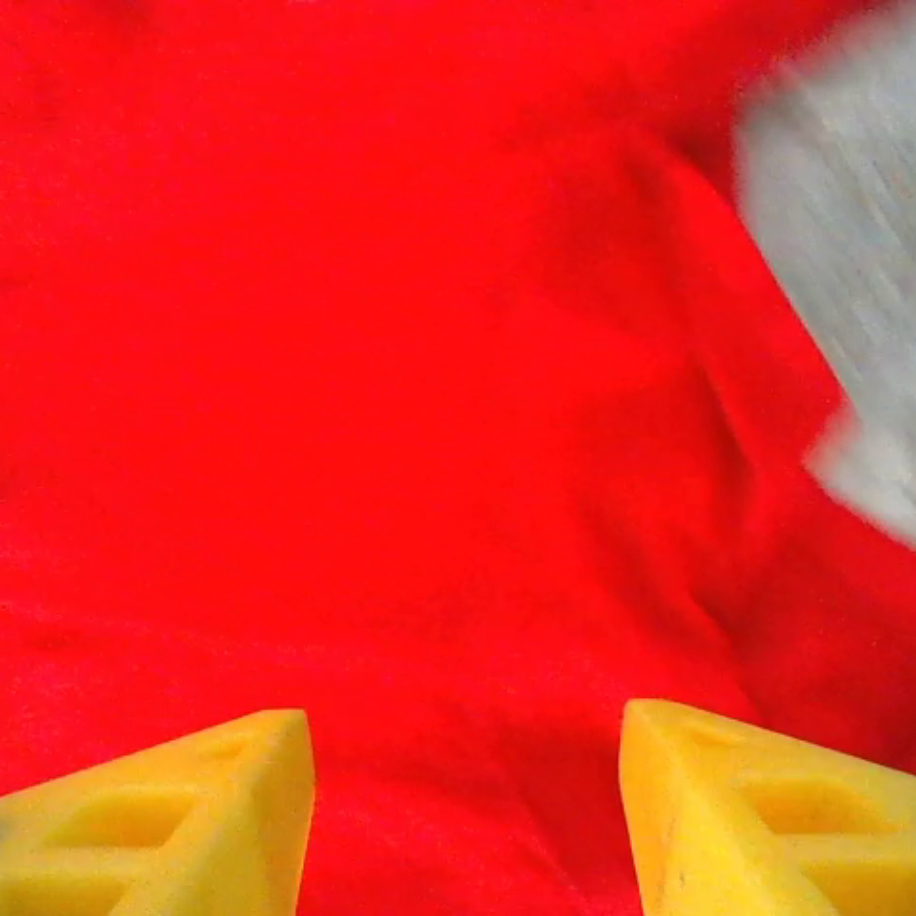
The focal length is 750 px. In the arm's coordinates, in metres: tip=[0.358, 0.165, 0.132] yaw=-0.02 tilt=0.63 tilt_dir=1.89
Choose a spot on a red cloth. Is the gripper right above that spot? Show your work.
Red cloth: pixel (338, 361)
Where the gripper would land: (566, 646)
Error right in the image: about -0.064 m
Error up in the image: about 0.085 m
Image right, in the arm's axes = (cos(yaw), sin(yaw)) = (cos(-0.02), sin(-0.02)) = (1.000, -0.020)
Image up, in the arm's axes = (-sin(yaw), cos(yaw)) = (0.020, 1.000)
Move = error right * image right + error up * image up = -0.064 * (1.000, -0.020) + 0.085 * (0.020, 1.000) = (-0.062, 0.086) m
New position = tip + move = (0.358, 0.165) + (-0.062, 0.086) = (0.296, 0.251) m
Length of the move = sqrt((-0.062)^2 + 0.086^2) = 0.106 m
Lined up (within 0.02 m)? 0.106 >= 0.02, so no
